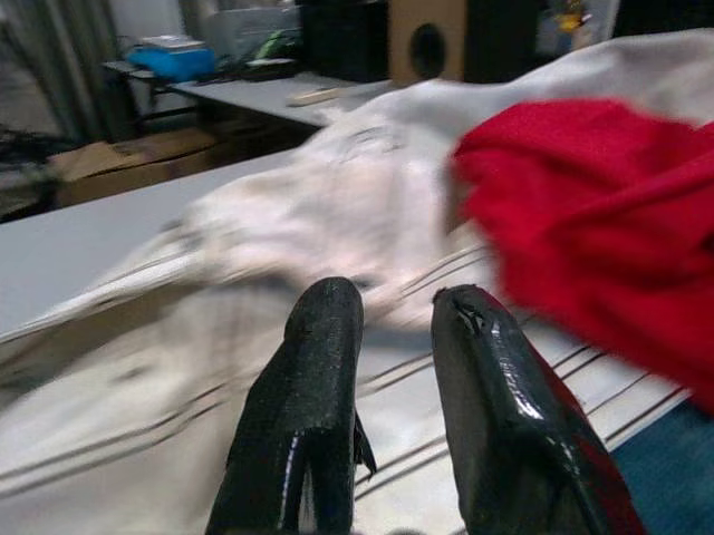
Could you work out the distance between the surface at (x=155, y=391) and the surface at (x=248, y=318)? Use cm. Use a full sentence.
As the crow flies, the surface at (x=155, y=391) to the surface at (x=248, y=318) is 4.6 cm.
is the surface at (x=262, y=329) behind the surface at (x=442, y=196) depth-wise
no
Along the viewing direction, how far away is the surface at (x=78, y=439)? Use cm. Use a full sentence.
In this image, the depth of the surface at (x=78, y=439) is roughly 17.1 cm.
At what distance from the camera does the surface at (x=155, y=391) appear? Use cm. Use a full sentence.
The surface at (x=155, y=391) is at a depth of 18.2 cm.
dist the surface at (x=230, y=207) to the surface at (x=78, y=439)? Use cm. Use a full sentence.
From the surface at (x=230, y=207) to the surface at (x=78, y=439) it is 13.4 cm.
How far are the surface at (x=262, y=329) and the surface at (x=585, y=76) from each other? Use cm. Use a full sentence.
The surface at (x=262, y=329) and the surface at (x=585, y=76) sit about 29.3 cm from each other.
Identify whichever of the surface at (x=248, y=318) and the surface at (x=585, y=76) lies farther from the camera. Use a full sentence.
Looking at the surface at (x=248, y=318) and the surface at (x=585, y=76), the one further back is the surface at (x=585, y=76).
